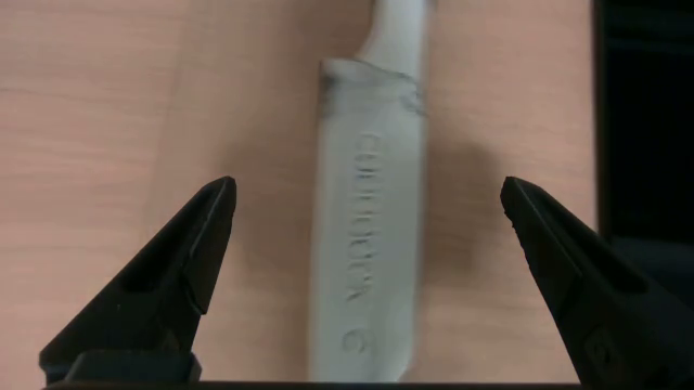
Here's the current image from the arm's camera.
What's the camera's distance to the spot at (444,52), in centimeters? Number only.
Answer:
17.8
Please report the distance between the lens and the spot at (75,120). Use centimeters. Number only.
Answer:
17.0
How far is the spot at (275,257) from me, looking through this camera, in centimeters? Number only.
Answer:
15.3
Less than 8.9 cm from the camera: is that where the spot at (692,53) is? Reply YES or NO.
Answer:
NO
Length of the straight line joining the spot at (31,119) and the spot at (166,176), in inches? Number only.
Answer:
2.9
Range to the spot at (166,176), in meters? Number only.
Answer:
0.163
